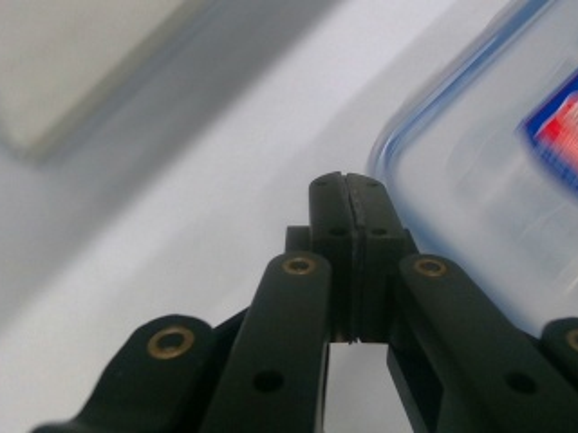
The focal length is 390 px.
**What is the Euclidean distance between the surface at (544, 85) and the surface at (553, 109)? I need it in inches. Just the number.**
0.4

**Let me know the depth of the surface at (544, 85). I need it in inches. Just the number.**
6.3

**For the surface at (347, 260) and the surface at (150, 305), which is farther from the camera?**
surface at (150, 305)

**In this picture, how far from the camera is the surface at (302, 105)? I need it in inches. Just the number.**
6.7

